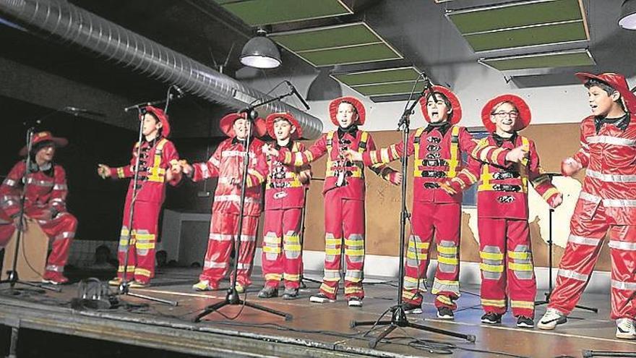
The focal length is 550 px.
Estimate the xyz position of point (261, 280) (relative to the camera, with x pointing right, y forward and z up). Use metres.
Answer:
(-0.74, 7.29, -1.35)

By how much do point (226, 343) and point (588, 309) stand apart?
365cm

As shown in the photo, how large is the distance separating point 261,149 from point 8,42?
13.5ft

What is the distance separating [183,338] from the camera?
3168 millimetres

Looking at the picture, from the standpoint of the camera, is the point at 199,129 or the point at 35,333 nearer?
the point at 35,333

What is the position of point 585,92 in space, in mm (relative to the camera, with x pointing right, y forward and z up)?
(3825, 7883, 1232)

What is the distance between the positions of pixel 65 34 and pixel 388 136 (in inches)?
208

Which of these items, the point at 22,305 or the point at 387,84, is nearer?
the point at 22,305

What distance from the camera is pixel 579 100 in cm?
789

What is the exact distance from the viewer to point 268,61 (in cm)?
750

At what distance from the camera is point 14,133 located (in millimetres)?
7652

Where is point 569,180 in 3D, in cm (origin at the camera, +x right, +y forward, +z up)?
(362, 791, -2)

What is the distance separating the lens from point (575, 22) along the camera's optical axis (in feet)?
19.8

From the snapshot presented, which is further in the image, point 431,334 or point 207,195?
point 207,195

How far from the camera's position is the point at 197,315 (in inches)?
134

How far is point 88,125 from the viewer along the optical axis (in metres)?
8.92

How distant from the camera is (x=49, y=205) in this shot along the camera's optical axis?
5.73 metres

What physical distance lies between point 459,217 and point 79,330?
2.76 metres

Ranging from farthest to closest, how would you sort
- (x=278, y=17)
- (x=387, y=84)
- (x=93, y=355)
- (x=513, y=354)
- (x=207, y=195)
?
(x=207, y=195), (x=387, y=84), (x=278, y=17), (x=93, y=355), (x=513, y=354)

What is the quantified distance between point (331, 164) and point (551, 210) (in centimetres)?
228

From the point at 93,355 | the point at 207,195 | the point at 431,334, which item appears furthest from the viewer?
the point at 207,195

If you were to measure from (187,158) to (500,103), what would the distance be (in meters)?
7.79

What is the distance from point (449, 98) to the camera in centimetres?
434
